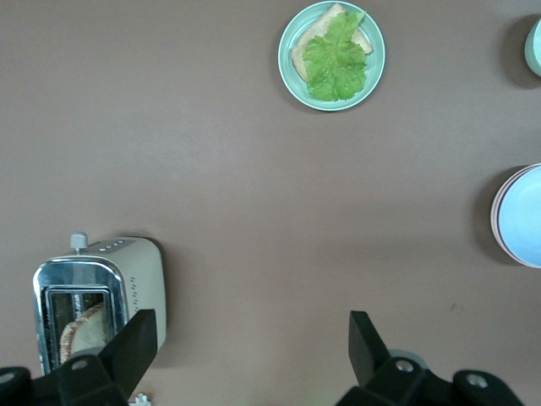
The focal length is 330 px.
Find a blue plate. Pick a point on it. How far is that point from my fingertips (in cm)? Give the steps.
Where the fingertips would meet: pixel (252, 330), depth ≈ 16.4 cm
Blue plate: pixel (524, 216), depth ≈ 63.7 cm
Forward = object depth - fingertip depth = 63.7 - 16.4 = 47.3 cm
Right of the fingertips ≈ 50.3 cm
Down from the fingertips ≈ -4.4 cm
Straight-line distance = sqrt(forward^2 + right^2 + down^2) = sqrt(47.3^2 + 50.3^2 + (-4.4)^2) = 69.2 cm
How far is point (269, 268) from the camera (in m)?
0.682
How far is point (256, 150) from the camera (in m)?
0.658
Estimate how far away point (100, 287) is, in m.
0.525
